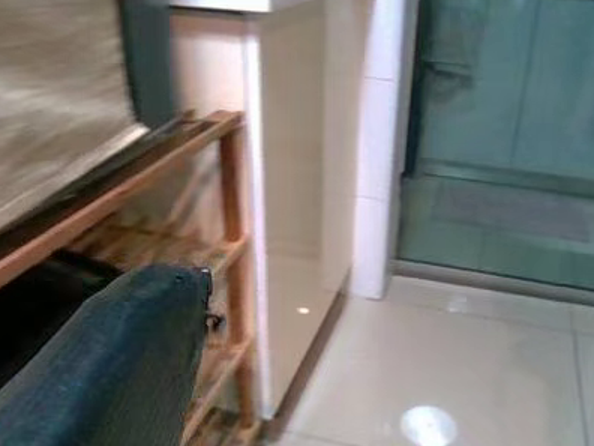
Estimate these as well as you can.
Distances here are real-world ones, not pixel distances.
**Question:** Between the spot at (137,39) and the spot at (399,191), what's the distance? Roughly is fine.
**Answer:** ~91 centimetres.

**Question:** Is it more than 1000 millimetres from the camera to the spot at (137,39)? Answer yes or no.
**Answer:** No.

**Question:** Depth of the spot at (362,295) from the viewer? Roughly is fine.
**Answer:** ~145 centimetres.

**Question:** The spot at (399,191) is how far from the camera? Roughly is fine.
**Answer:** ~140 centimetres.

